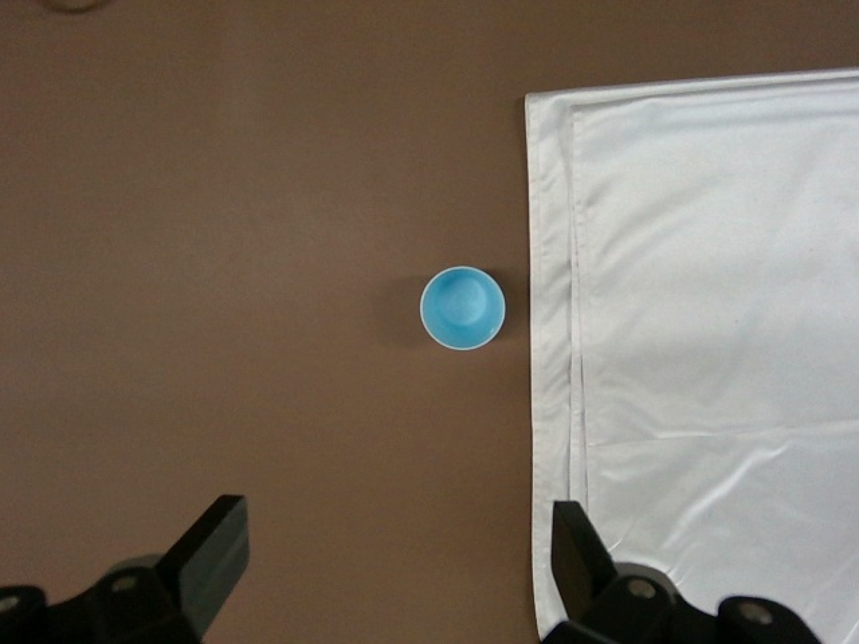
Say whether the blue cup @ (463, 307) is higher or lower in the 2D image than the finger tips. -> higher
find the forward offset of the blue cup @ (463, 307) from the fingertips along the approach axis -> 38.5 centimeters
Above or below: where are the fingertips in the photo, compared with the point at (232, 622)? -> above
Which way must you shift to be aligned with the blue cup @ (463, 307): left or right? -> right
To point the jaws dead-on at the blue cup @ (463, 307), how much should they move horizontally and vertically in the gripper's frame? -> 4.1 centimeters to the right, then 4.9 centimeters up
